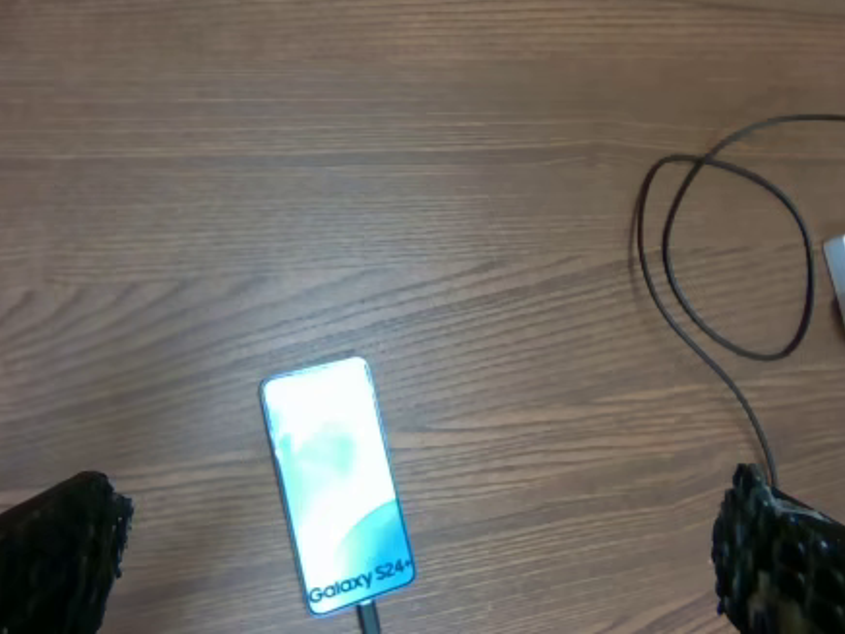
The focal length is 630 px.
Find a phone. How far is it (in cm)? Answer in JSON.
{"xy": [320, 408], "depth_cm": 43.4}
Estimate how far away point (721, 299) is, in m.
0.570
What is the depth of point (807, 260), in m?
0.613
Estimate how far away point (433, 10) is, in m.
0.542
